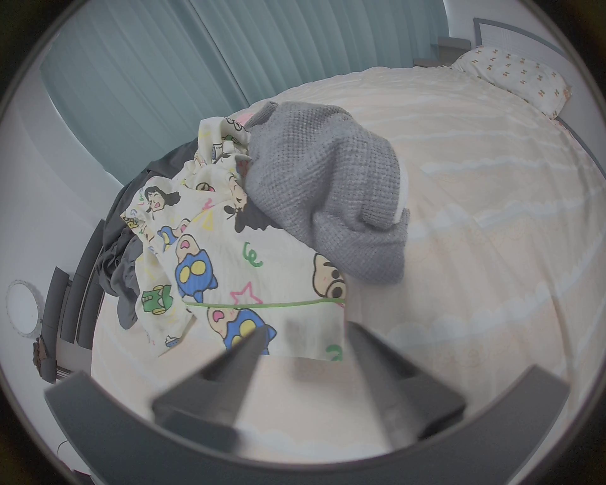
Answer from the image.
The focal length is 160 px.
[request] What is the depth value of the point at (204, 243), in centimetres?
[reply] 11.6cm
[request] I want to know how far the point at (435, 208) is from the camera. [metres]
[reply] 0.108m
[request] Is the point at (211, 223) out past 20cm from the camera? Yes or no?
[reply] no
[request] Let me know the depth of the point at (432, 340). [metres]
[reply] 0.071m
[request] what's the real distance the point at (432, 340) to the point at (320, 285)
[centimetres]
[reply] 8.0cm
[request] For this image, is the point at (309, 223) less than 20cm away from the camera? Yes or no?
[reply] yes
